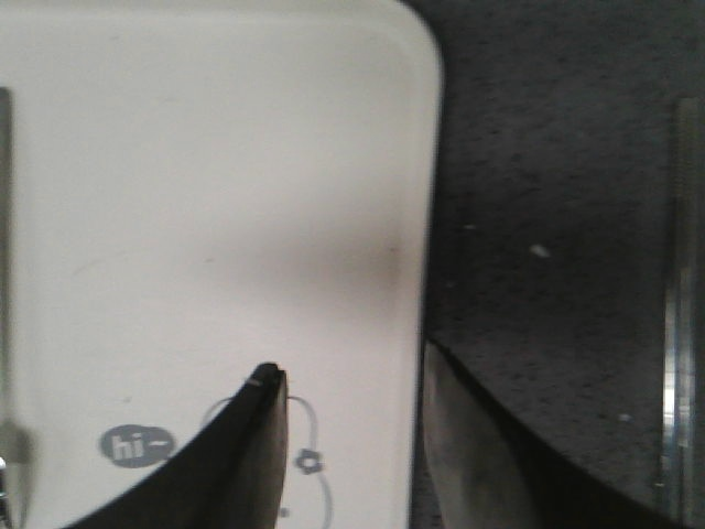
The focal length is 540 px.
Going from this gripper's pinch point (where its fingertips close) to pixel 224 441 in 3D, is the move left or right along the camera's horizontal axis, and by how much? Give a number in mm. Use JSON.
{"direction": "left", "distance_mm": 22}

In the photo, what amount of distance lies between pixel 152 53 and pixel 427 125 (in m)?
0.113

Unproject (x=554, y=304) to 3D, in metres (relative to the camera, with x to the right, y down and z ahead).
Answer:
(0.084, 0.022, 0.223)

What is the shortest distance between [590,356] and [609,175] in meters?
0.074

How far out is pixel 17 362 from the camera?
22.4 centimetres

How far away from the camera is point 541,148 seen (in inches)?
8.66

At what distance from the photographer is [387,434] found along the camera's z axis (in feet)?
0.733

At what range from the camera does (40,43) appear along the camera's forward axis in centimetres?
21.7

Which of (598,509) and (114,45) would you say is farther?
(114,45)

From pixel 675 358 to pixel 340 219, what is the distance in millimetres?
148

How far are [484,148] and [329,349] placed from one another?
4.07 inches

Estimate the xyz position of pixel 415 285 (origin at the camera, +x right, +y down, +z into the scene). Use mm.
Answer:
(26, 13, 212)

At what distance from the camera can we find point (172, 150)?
0.720 ft

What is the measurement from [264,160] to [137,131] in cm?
5.2

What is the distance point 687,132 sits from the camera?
0.716 ft

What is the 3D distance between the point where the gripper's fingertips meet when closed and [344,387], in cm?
11.0

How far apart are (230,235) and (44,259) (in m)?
0.076

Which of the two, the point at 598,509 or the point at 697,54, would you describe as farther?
the point at 697,54

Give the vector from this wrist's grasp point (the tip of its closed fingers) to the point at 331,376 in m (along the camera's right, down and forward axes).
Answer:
(-0.010, 0.019, 0.107)

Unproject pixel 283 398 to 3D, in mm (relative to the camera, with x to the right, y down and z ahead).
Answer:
(-14, 31, 117)

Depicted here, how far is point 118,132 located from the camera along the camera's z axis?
219 mm

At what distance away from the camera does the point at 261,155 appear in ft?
0.719

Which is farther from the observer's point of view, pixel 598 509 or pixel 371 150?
pixel 371 150

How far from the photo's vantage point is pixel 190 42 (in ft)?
0.711

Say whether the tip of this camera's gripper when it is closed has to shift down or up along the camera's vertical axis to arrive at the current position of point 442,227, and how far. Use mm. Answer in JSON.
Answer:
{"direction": "up", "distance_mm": 42}
